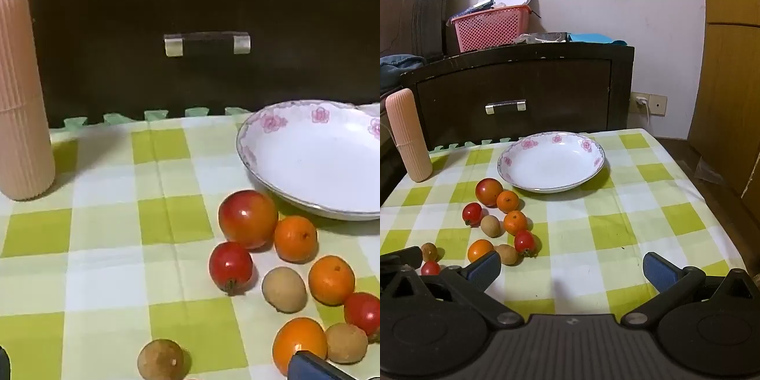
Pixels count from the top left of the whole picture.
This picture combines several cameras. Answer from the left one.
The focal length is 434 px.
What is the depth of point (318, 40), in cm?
41.9
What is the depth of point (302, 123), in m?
0.411
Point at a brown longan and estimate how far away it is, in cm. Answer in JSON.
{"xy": [347, 344], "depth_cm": 23.2}
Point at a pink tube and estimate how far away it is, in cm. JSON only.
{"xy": [3, 88], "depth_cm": 29.9}
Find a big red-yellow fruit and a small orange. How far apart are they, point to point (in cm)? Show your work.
Big red-yellow fruit: pixel (248, 218), depth ≈ 29.8 cm
Small orange: pixel (295, 238), depth ≈ 29.2 cm
Difference in the image plane ≈ 3.5 cm
Depth difference = 29.8 − 29.2 = 0.6 cm
Straight-line distance = √(difference in the image plane² + depth difference²) = √(3.5² + 0.6²) = 3.6 cm
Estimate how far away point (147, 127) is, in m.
0.454
